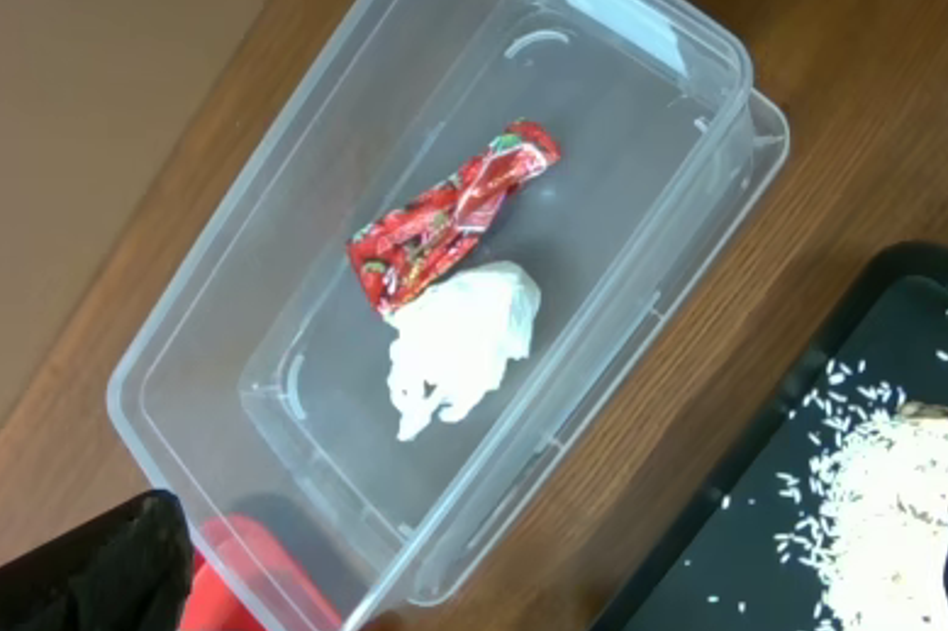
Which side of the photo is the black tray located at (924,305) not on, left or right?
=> left
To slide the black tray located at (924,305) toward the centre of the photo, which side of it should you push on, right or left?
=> right
